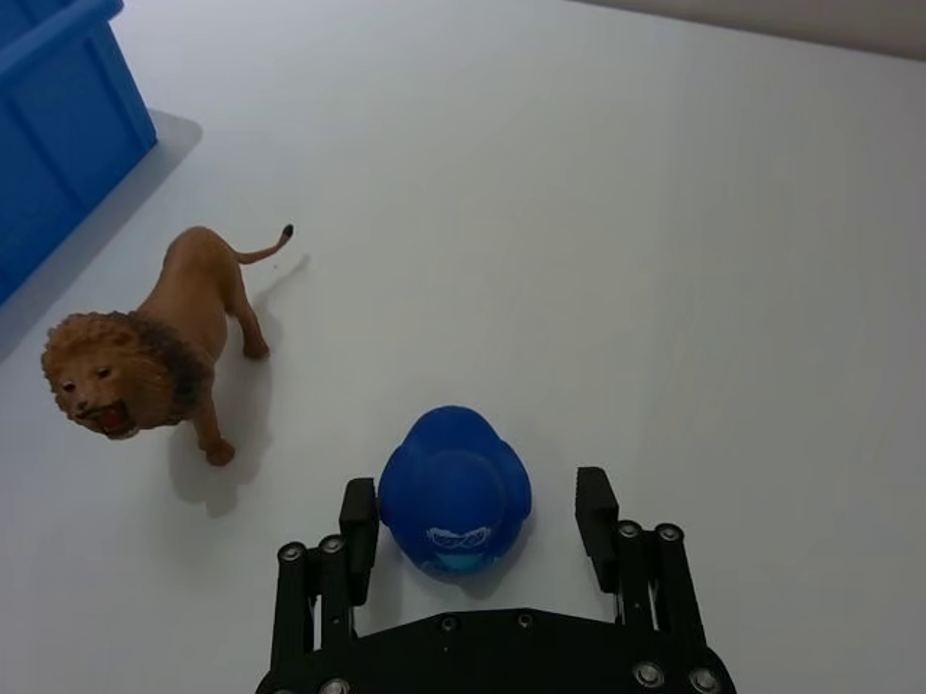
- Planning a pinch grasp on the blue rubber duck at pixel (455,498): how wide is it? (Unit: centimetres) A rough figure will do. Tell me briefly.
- I'd put it at 4 centimetres.
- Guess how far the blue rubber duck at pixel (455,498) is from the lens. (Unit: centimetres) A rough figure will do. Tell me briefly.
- About 15 centimetres from the camera.
